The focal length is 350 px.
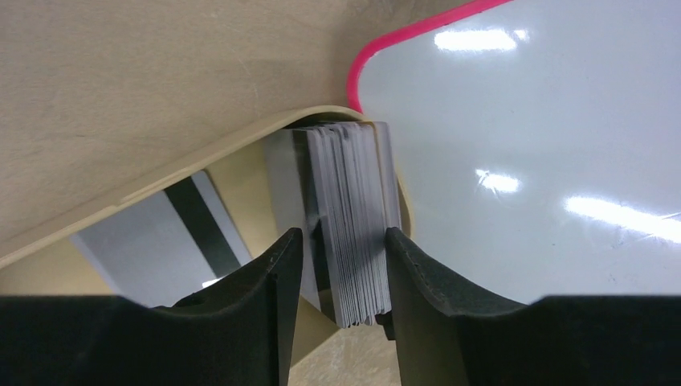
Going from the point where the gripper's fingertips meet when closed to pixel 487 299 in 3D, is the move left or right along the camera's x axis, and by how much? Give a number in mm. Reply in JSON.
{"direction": "right", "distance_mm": 31}

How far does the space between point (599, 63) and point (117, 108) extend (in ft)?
0.716

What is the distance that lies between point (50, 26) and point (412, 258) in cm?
15.4

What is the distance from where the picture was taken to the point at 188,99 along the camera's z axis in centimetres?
15.5

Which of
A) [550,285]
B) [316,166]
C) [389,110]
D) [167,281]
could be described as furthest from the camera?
[550,285]

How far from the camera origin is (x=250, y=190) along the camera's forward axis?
17.2 cm

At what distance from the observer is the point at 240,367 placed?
61mm

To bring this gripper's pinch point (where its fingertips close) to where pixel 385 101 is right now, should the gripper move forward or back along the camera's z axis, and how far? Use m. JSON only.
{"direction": "forward", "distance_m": 0.031}

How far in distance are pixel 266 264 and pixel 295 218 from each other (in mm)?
58

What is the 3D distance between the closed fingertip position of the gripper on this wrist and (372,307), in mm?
34

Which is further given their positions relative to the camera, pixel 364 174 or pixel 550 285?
pixel 550 285

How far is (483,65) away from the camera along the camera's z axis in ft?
0.568

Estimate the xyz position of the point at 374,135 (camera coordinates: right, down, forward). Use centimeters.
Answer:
(1.1, -2.5, 14.0)

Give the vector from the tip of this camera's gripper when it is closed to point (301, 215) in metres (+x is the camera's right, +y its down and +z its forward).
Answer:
(-0.018, -0.008, 0.003)

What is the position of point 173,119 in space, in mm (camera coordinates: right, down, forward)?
(-77, -35, 153)

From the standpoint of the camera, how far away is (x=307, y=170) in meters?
0.139

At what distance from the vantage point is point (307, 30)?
17.8 cm

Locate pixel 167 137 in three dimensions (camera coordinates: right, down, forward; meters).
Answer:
(-0.079, -0.027, 0.153)

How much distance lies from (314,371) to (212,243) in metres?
0.110

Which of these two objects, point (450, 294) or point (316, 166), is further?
point (316, 166)

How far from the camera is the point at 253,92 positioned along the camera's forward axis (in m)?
0.169

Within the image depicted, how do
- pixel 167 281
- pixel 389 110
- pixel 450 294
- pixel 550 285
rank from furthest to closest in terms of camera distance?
pixel 550 285 → pixel 389 110 → pixel 167 281 → pixel 450 294

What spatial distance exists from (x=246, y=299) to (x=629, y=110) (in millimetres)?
198

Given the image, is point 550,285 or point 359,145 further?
point 550,285

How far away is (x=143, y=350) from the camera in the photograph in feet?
0.124

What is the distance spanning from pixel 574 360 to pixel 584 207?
0.192 meters

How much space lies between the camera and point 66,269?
0.463 feet
